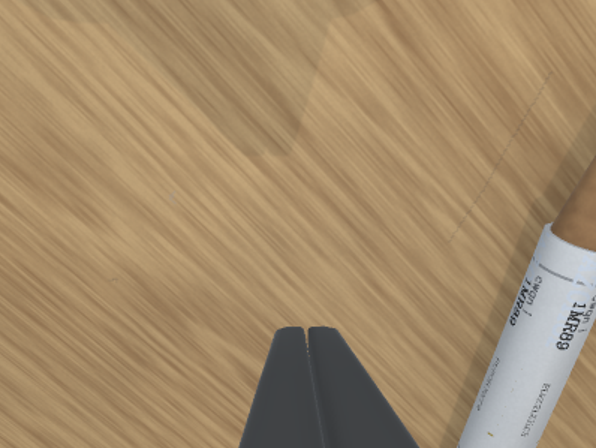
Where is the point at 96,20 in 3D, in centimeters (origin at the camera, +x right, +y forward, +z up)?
(-4.4, 14.2, 4.5)

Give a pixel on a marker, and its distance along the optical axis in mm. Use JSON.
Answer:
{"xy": [551, 318], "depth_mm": 158}

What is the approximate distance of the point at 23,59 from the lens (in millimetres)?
144

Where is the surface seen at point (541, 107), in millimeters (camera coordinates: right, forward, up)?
(55, 155, 26)

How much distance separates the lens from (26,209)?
0.157m

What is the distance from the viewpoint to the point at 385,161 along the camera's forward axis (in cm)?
15.8

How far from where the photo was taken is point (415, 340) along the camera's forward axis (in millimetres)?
178

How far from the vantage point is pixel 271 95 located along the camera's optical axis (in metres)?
0.150

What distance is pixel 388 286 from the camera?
0.171m

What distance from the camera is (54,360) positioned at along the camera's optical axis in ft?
0.573

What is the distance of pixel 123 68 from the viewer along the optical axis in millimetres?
146
